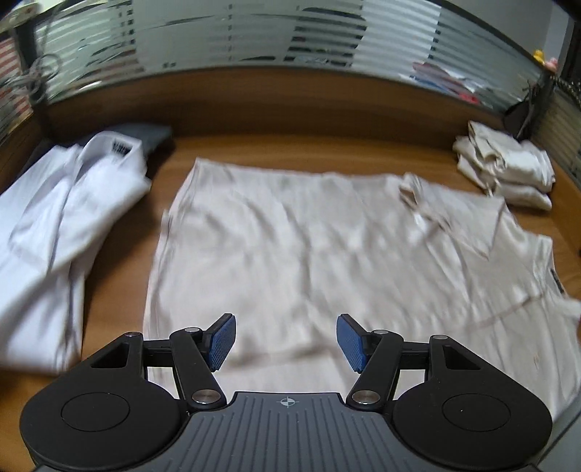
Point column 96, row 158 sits 31cm from the camera.
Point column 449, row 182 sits 43cm from the camera.
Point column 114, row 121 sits 41cm from the camera.
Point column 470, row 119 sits 45cm from the camera.
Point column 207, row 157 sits 41cm from the camera.
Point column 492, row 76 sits 41cm from the camera.
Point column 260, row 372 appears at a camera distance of 21cm.
